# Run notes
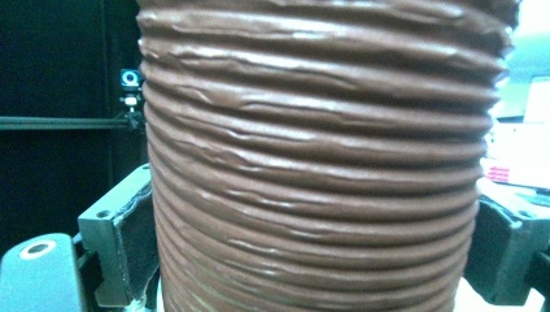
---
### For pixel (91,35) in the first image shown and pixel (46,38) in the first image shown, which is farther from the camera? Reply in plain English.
I'd go with pixel (91,35) in the first image shown.

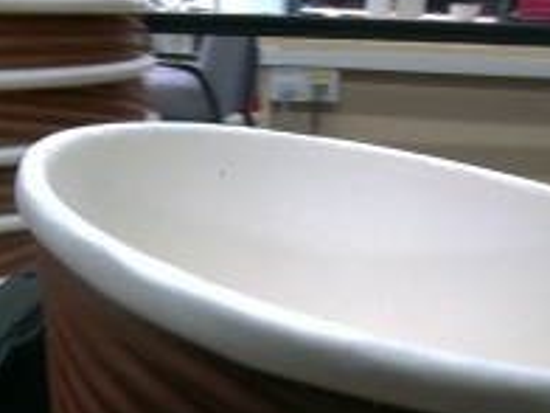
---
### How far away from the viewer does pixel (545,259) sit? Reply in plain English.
11.1 cm, roughly.

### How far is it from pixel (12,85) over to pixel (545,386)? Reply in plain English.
roughly 12.4 cm

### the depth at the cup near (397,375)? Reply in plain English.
Depth: 4.3 cm.

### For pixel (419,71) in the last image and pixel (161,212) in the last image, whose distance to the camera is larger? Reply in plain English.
Farther: pixel (419,71) in the last image

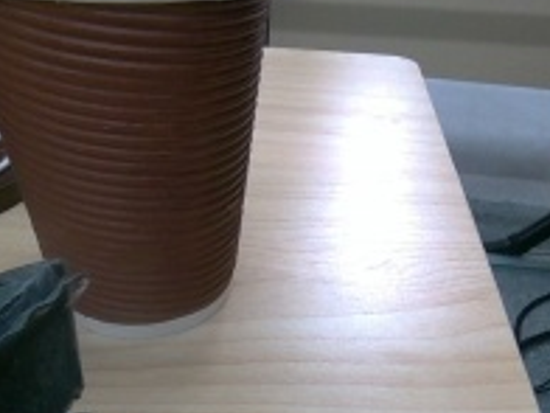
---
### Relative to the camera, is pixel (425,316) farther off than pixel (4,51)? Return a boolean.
True

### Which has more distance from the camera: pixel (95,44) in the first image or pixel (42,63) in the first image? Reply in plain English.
Pixel (95,44) in the first image, it's more distant.

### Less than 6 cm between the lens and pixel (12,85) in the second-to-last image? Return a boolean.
False

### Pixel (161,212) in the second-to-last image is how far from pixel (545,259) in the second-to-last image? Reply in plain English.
Close to 7.1 cm.

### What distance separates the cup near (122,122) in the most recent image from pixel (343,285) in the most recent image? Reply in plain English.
~10.7 cm

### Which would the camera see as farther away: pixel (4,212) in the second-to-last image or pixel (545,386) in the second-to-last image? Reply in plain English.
Pixel (4,212) in the second-to-last image lies farther out.

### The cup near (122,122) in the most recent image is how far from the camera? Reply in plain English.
About 15.2 cm from the camera.

